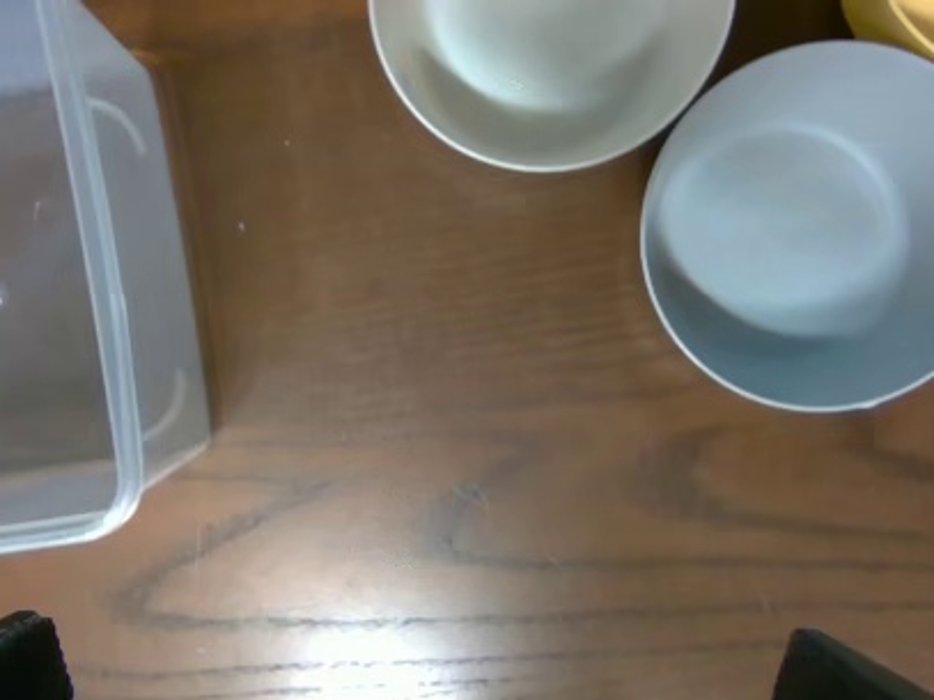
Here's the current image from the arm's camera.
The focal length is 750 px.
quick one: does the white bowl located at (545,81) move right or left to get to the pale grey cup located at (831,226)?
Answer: Right
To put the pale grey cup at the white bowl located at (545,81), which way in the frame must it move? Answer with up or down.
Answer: Up
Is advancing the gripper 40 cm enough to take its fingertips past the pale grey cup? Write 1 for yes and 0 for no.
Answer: 1
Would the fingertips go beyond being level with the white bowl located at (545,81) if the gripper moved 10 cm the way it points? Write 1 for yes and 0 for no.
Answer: 0
